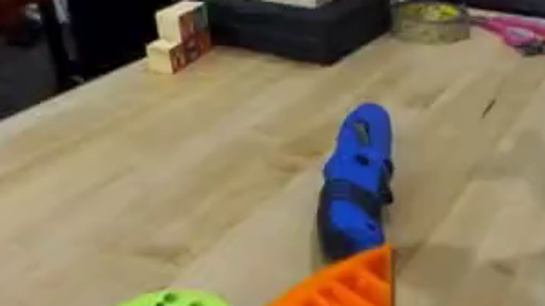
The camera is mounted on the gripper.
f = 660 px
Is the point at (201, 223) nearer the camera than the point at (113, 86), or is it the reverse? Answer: Closer: the point at (201, 223)
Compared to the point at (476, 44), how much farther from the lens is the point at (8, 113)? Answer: About 180.6 centimetres.
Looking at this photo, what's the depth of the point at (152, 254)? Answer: Its depth is about 48.8 centimetres.
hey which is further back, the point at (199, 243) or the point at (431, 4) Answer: Farther: the point at (431, 4)
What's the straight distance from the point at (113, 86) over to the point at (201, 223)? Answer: Roughly 30.6 centimetres in a straight line.
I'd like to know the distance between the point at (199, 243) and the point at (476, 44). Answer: Looks like 51.8 centimetres.
